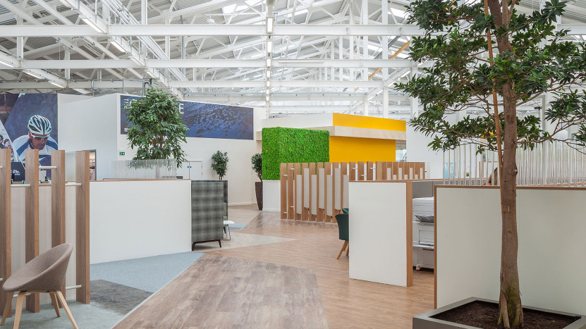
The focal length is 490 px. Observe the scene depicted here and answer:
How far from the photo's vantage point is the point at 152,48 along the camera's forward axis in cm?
1382

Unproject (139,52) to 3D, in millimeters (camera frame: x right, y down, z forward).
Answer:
(-4348, -3172, 13938)

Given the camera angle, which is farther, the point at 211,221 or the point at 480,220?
the point at 211,221

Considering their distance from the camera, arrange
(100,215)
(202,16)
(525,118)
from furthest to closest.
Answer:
(202,16) → (100,215) → (525,118)

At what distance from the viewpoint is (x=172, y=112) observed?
811cm

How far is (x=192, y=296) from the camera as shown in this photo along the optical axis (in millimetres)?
4915

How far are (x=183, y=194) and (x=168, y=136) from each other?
1008mm

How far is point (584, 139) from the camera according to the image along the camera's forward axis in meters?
2.89

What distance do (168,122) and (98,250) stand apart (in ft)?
7.87

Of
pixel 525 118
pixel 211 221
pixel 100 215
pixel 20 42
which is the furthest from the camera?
pixel 20 42

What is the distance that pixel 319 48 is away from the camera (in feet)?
74.1

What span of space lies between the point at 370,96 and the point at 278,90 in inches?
180

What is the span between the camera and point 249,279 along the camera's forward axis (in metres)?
5.76

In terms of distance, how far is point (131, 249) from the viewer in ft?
23.7

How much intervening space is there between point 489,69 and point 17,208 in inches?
167

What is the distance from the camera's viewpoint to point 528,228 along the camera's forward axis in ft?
11.3

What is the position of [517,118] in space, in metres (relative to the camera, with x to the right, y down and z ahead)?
(1.49, -0.30, 3.32)

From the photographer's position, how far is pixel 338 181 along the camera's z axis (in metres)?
11.9

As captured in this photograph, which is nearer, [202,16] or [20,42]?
[20,42]

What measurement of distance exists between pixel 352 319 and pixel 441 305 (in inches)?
29.3

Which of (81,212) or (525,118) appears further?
(81,212)

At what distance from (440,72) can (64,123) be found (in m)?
14.4

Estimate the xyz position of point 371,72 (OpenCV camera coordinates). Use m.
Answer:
(3.23, -3.81, 20.63)
